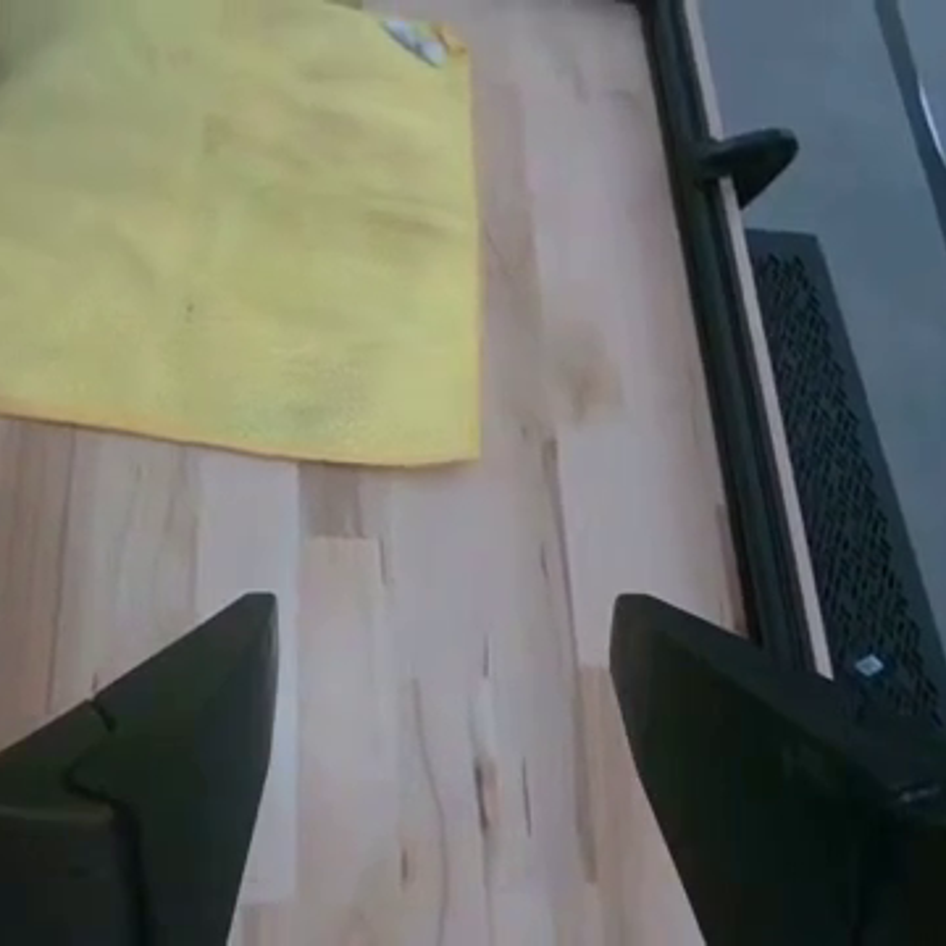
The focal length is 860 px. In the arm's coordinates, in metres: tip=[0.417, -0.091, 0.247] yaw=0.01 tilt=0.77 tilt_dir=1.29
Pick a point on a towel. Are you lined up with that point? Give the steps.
Towel: pixel (166, 211)
Where the gripper would land if it went straight down: (222, 746)
Offset right in the picture ≈ -0.042 m
Offset up in the picture ≈ 0.250 m
Picture right, in the arm's axes = (cos(yaw), sin(yaw)) = (cos(0.01), sin(0.01)) = (1.000, 0.010)
Picture up, in the arm's axes = (-sin(yaw), cos(yaw)) = (-0.010, 1.000)
Move = offset right × picture right + offset up × picture up = -0.042 × (1.000, 0.010) + 0.250 × (-0.010, 1.000) = (-0.045, 0.250) m
Goal = tip + move = (0.417, -0.091) + (-0.045, 0.250) = (0.372, 0.159) m
Length of the move = √((-0.045)² + 0.250²) = 0.254 m
Lined up (within 0.02 m)? 0.254 ≥ 0.02, so no
